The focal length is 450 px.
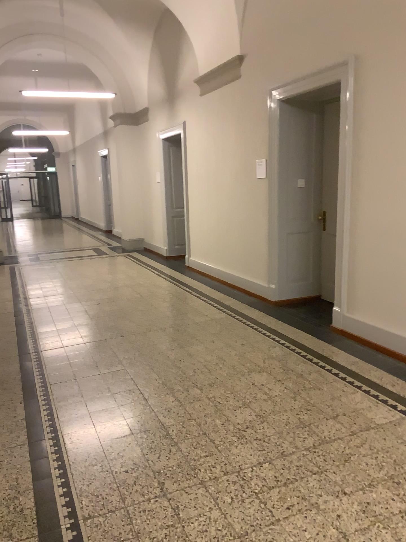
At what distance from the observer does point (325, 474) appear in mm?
2322

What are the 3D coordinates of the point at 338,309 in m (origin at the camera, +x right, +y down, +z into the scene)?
(1.33, 0.43, 4.38)

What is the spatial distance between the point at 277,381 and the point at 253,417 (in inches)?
22.1

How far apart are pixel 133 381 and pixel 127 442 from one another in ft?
2.72

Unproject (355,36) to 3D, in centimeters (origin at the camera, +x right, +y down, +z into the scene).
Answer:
(131, -195, 383)

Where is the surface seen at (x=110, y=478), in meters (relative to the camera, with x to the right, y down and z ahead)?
(-0.48, 1.11, 2.34)

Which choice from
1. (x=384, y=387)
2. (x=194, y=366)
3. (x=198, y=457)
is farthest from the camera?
(x=194, y=366)

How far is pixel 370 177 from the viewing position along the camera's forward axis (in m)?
3.86

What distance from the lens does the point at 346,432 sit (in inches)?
106

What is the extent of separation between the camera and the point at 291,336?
4.30 metres

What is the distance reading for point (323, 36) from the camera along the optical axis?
13.6 ft

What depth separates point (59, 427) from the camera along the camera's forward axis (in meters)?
2.84

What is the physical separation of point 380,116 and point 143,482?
10.6ft

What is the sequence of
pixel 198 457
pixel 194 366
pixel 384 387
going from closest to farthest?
1. pixel 198 457
2. pixel 384 387
3. pixel 194 366

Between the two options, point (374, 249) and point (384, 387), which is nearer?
point (384, 387)

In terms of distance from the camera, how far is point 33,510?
2.13m

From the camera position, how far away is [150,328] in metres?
4.67

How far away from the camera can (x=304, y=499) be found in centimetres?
215

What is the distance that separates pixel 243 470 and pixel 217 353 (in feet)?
5.27

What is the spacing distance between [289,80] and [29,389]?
12.4ft

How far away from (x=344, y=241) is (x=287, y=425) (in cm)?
203

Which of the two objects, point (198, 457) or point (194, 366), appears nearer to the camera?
point (198, 457)

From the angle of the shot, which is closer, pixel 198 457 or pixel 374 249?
pixel 198 457
